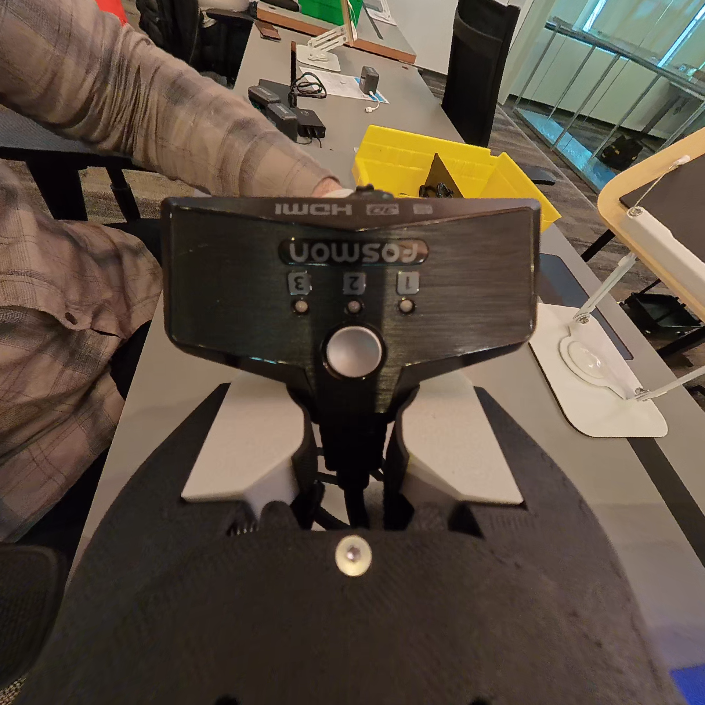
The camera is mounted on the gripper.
1. How far into the scene is the surface at (545, 89), counting from the camera?
approx. 4130 mm
2. what depth is the black brushed-metal HDMI switch located at (351, 282) at
approx. 76 mm
3. Between the black brushed-metal HDMI switch located at (351, 282) and the surface at (427, 35), what's the distance?
approx. 5602 mm
4. Calculate the distance from the surface at (404, 512) to the surface at (32, 122).
approx. 681 mm
5. What's the distance from my viewpoint to the surface at (231, 16)?
approx. 1540 mm
